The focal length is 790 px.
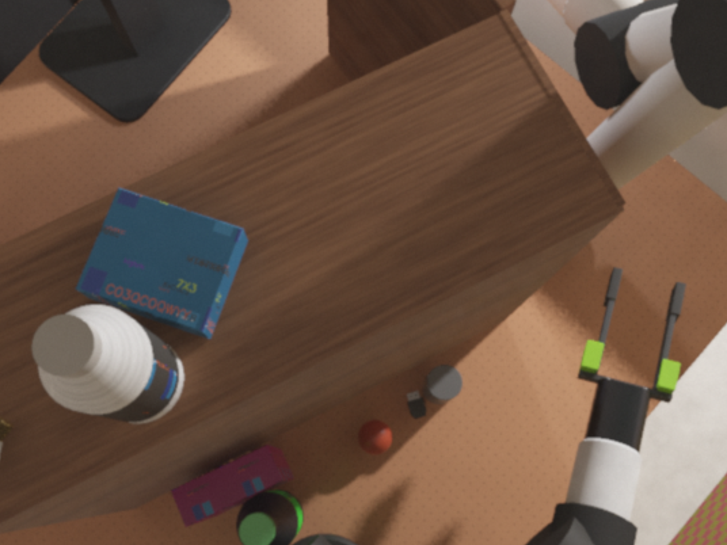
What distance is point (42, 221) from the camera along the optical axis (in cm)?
97.3

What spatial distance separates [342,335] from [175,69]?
620 mm

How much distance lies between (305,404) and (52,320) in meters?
0.38

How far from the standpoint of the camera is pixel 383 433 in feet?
2.90

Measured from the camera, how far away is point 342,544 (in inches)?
33.66

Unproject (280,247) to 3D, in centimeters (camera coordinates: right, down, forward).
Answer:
(-5.7, -1.7, 54.1)

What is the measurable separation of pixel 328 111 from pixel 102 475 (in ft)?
0.97

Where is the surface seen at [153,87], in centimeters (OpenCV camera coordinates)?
(-26.9, -23.7, 101.0)

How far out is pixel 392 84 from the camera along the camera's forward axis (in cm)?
57.3

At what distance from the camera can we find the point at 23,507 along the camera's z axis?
49.4cm

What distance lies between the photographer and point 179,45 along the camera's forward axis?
1026 mm

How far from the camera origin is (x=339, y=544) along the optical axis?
855 mm

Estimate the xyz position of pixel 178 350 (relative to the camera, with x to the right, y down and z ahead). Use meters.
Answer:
(-0.124, 0.052, 0.521)

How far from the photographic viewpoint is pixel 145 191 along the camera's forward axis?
1.798 feet

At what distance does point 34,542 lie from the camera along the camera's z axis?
2.885 ft
